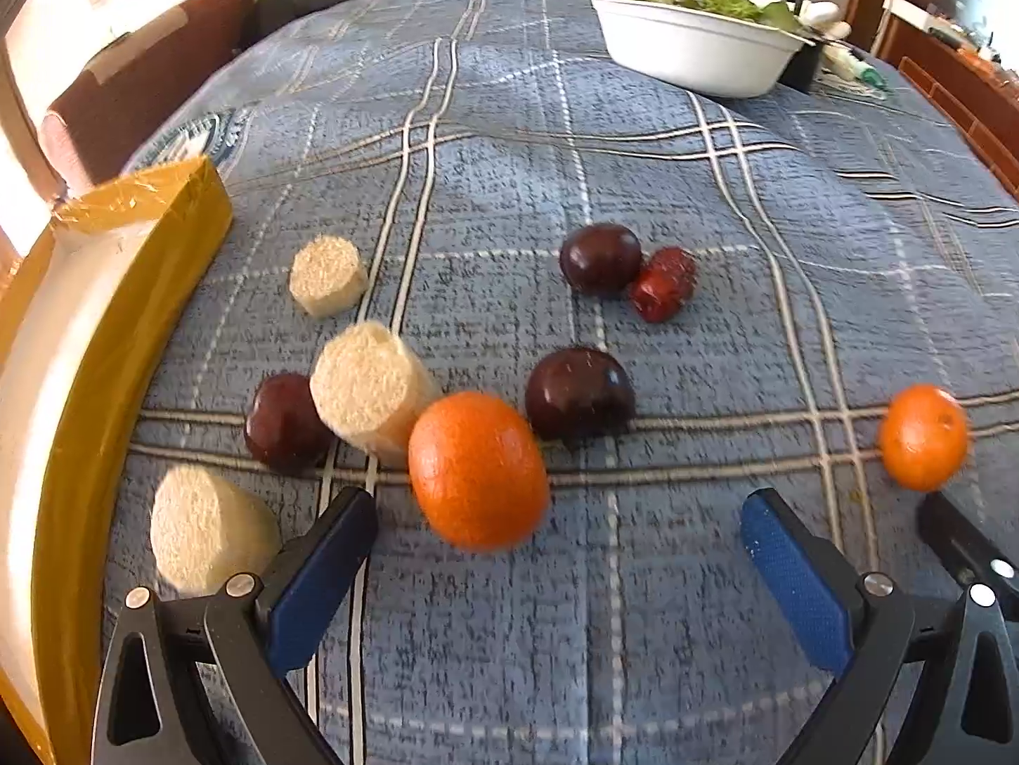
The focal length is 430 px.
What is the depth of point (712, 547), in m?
0.108
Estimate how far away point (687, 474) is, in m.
0.118
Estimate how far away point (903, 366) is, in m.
0.137
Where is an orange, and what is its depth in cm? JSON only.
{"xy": [478, 473], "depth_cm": 8.4}
